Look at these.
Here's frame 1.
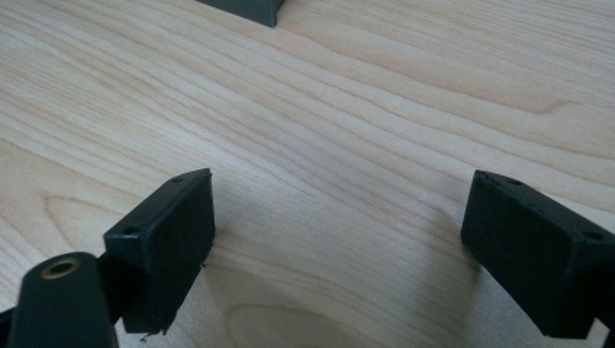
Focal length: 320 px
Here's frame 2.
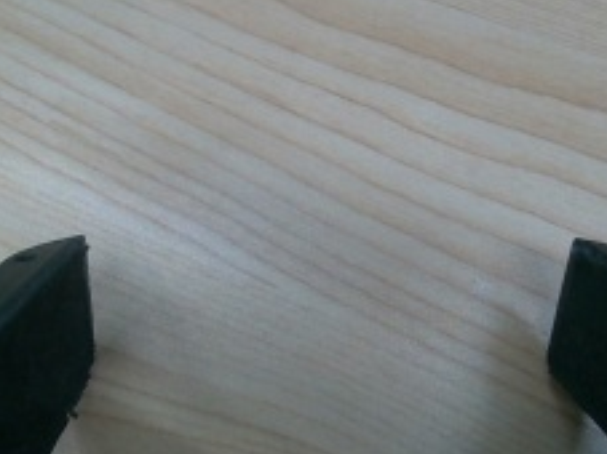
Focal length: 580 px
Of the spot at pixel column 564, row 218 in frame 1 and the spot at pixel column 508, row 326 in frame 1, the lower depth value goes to the spot at pixel column 564, row 218 in frame 1.
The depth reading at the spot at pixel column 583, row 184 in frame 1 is 110 mm.
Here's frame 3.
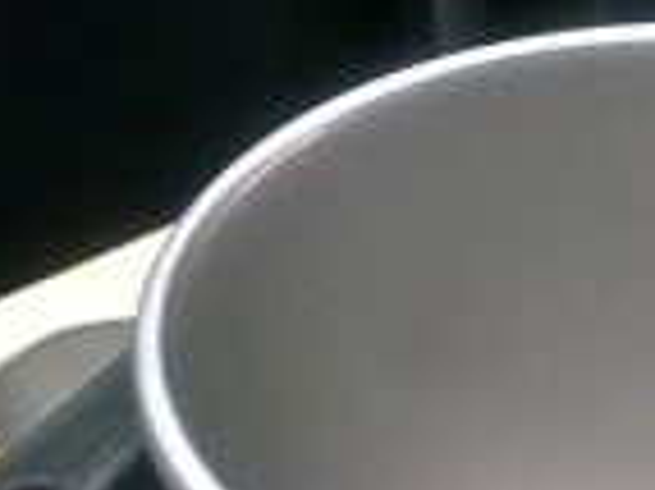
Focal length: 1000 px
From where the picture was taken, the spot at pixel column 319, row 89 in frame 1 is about 132 mm away.
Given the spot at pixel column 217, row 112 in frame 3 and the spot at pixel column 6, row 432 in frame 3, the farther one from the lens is the spot at pixel column 217, row 112 in frame 3.
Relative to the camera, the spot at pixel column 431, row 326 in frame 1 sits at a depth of 90 mm.
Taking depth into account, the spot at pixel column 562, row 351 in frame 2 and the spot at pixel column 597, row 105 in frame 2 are 64 mm apart.
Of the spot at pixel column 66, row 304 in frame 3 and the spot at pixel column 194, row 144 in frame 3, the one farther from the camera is the spot at pixel column 194, row 144 in frame 3.
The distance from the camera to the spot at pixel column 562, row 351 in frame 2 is 99 mm.
